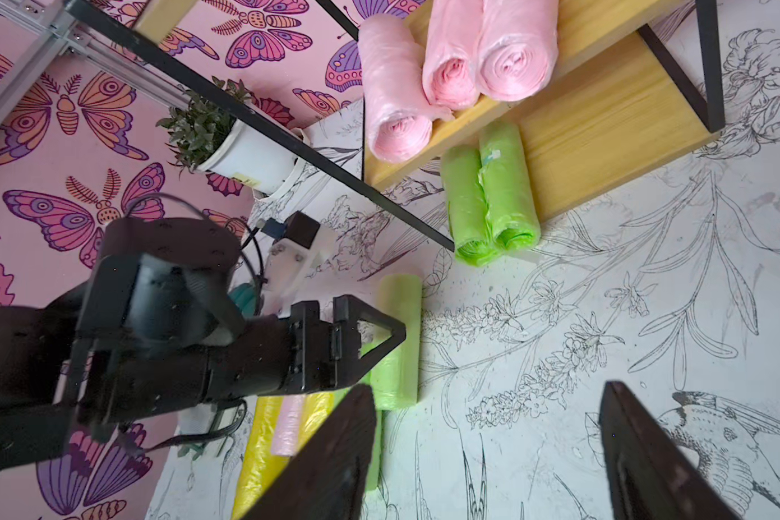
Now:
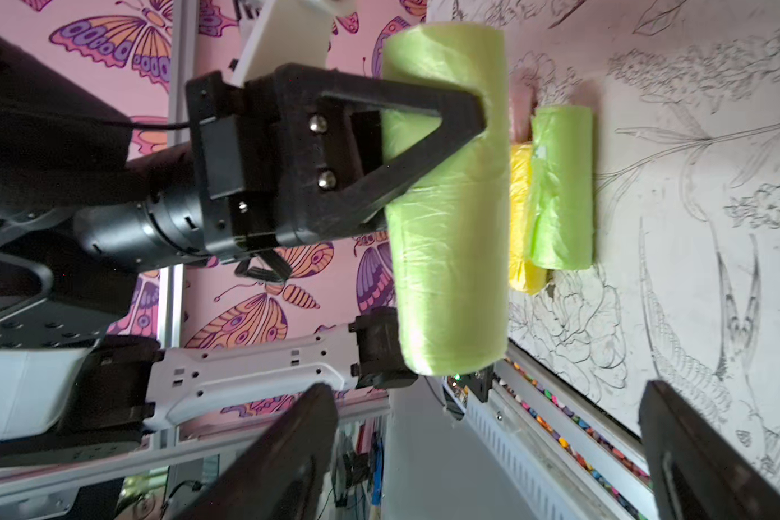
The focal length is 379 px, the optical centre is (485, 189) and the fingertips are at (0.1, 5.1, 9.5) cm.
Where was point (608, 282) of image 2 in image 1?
[390, 501]
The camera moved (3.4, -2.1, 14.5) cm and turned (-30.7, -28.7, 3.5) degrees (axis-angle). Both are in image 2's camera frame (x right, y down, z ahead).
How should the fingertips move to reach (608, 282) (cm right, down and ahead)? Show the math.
Same point in image 1: (390, 501)
Lens distortion: small, but non-square pixels can throw off triangulation
Depth ≈ 32.4 cm
Right of the camera ≈ 10.6 cm
Down from the camera ≈ 7.4 cm
Offset = (right, down, depth) − fingertips = (10.6, 7.4, 32.4) − (0.1, 5.1, 9.5) = (10.5, 2.3, 22.9) cm
If I closed now, would that point be between the fingertips? no
